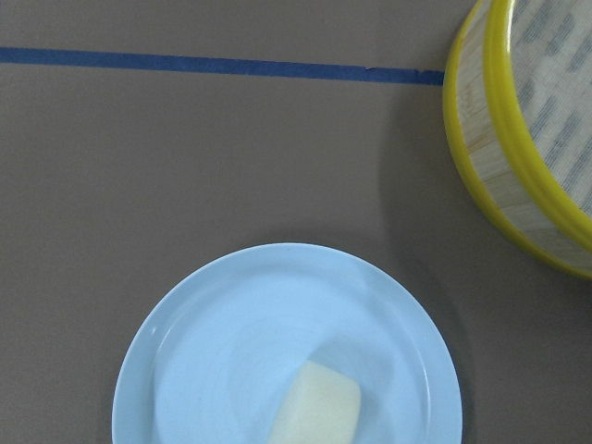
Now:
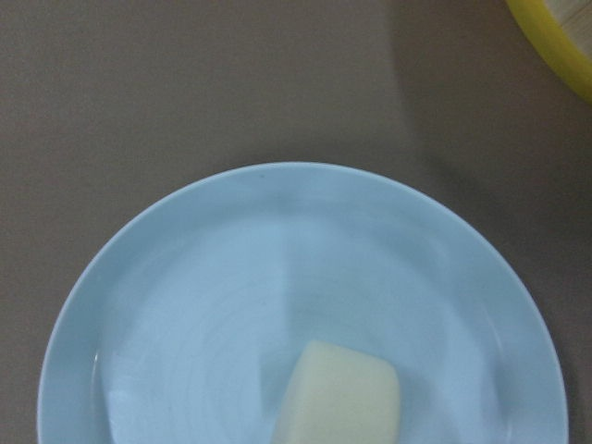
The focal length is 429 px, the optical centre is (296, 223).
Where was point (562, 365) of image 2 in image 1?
[466, 397]
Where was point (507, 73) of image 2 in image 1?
[449, 202]
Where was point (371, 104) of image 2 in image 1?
[361, 209]
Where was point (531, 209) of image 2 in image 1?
[455, 291]
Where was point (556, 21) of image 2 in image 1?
[478, 180]
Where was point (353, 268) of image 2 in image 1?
[337, 316]
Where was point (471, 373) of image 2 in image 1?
[406, 395]
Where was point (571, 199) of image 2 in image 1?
[481, 288]
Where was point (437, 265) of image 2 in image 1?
[392, 320]
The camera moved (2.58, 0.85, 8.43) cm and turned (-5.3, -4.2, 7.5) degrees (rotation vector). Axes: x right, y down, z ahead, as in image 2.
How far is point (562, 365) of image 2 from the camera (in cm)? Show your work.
Match in image 1: (466, 397)
Lens distortion: small
Without the rotation = (466, 397) rotated by (5.3, 4.2, -7.5) degrees = (517, 332)
Parallax in x = 517 - 562 = -45 px
Pixels from centre = 517 - 296 = 221 px
Depth = (focal length * move right - pixels from centre * move ahead) / parallax = (429 * 2.58 - 221 * 8.43) / (-45) = (1106.82 - 1863.03) / (-45) = -756.21 / (-45) = 16.8 cm
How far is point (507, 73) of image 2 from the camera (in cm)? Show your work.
Match in image 1: (449, 202)
Lens distortion: small
Without the rotation = (449, 202) rotated by (5.3, 4.2, -7.5) degrees = (480, 138)
Parallax in y = 138 - 73 = 65 px
Pixels from centre = 138 - 223 = -85 px
Depth = (focal length * move down - pixels from centre * move ahead) / parallax = (429 * 0.85 - (-85) * 8.43) / 65 = (364.65 - (-716.55)) / 65 = 1081.2 / 65 = 16.6 cm
